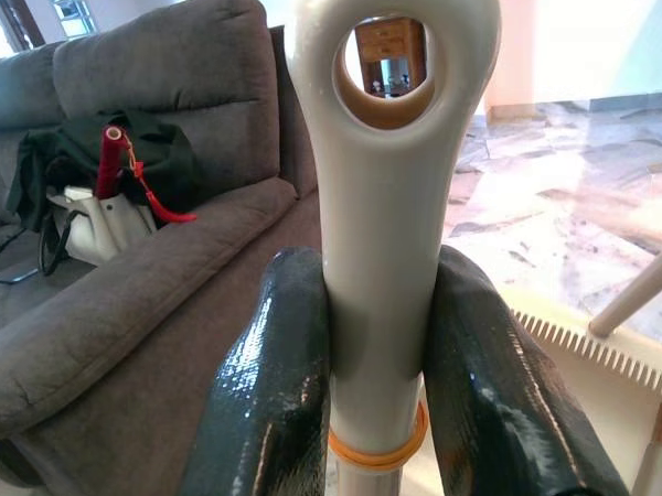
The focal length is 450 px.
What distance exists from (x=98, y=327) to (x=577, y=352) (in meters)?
0.60

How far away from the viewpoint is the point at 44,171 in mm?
944

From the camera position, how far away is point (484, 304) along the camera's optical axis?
2.95 inches

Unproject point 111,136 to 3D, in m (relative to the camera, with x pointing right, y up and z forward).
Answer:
(-0.352, 0.181, 0.731)

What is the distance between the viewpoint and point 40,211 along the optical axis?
961 mm

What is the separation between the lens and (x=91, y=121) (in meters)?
0.92

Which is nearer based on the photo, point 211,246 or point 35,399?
point 35,399

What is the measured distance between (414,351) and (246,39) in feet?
2.97

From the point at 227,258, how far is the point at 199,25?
17.94 inches

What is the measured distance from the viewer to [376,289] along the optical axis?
0.246ft

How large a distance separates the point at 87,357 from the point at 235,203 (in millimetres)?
376

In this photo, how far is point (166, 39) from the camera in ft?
2.97

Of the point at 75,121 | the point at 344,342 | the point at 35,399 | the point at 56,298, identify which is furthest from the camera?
the point at 75,121

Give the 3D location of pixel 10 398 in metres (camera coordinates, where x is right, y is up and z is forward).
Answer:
(-0.392, -0.184, 0.561)

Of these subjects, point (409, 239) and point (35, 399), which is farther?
point (35, 399)

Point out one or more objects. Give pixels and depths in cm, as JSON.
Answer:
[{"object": "broom handle", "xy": [387, 148], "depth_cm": 6.2}]

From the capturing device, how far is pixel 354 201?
0.07m

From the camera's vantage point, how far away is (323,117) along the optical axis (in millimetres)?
64
